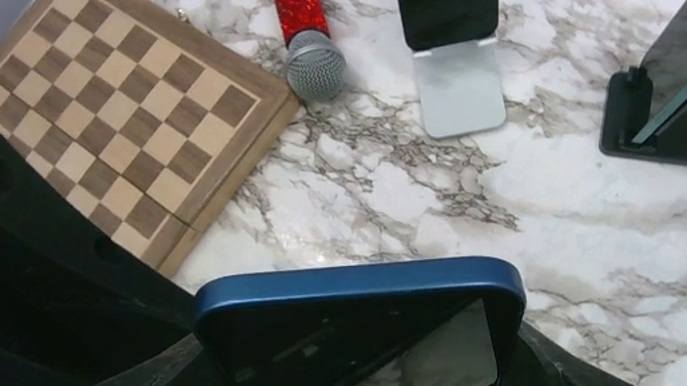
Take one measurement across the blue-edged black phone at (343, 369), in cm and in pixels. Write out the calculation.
Physical size ~ 6.9 cm
Edge pixels: (234, 378), (503, 358)
Apparent size = sqrt((503 - 234)**2 + (378 - 358)**2) = 270 px
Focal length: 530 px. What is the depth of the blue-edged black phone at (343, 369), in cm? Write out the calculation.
Depth = focal length * physical size / apparent size = 530 * 6.9 / 270 = 13.5 cm
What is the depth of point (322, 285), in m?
0.105
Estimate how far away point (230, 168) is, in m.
0.432
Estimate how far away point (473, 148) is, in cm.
42.8
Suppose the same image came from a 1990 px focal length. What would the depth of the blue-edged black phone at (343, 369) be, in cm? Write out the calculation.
Depth = focal length * physical size / apparent size = 1990 * 6.9 / 270 = 50.9 cm
